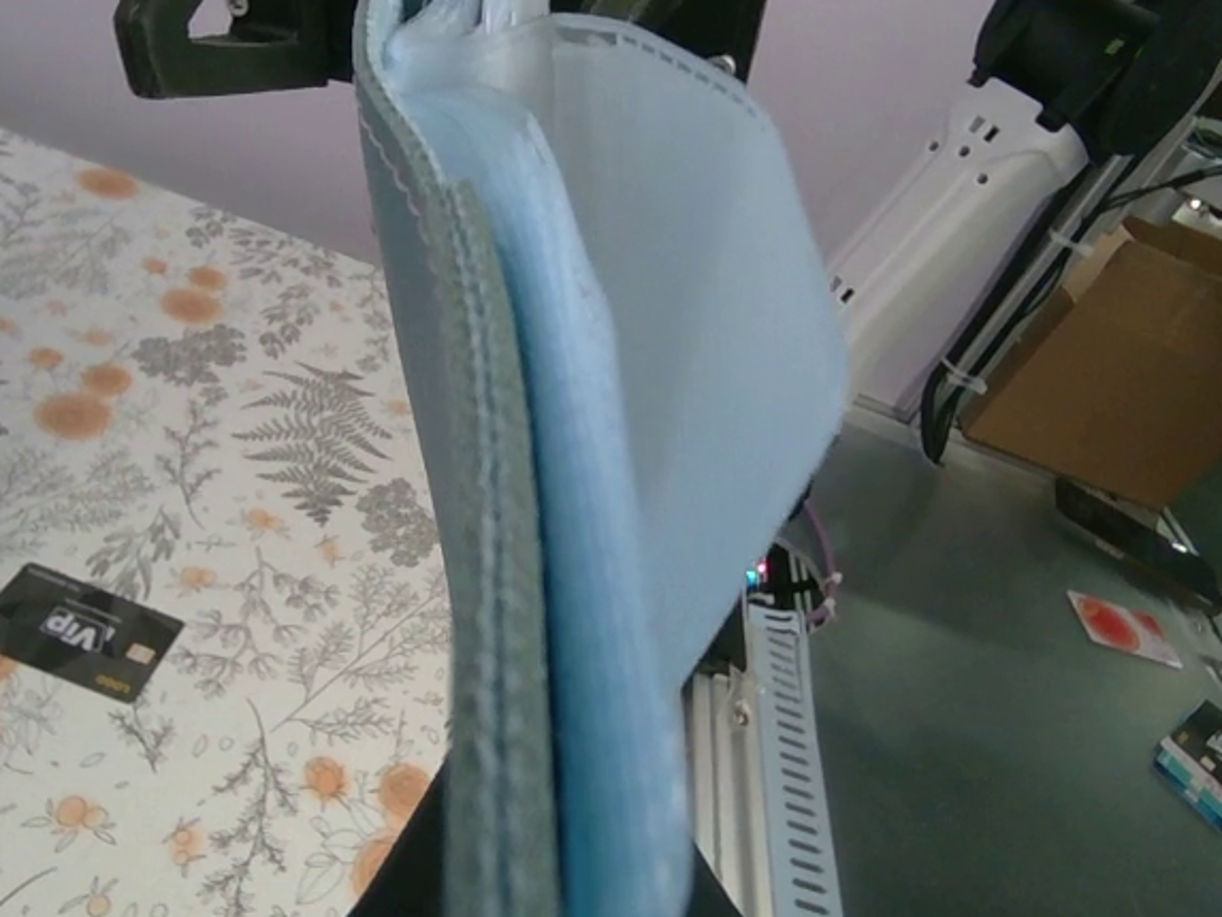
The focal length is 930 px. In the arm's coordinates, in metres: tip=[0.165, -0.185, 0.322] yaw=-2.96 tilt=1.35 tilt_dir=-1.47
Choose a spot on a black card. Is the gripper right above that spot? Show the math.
Black card: pixel (71, 630)
Spot straight below the gripper: below the picture
Error right in the picture ~ -0.137 m
Error up in the picture ~ 0.241 m
Picture right, in the arm's axes = (cos(yaw), sin(yaw)) = (cos(-2.96), sin(-2.96)) = (-0.984, -0.181)
Picture up, in the arm's axes = (-sin(yaw), cos(yaw)) = (0.181, -0.984)
Move = error right * picture right + error up * picture up = -0.137 * (-0.984, -0.181) + 0.241 * (0.181, -0.984) = (0.178, -0.212) m
Goal = tip + move = (0.165, -0.185) + (0.178, -0.212) = (0.343, -0.397) m
Distance to move = sqrt(0.178**2 + (-0.212)**2) = 0.277 m
Lined up (within 0.02 m)? 0.277 >= 0.02, so no
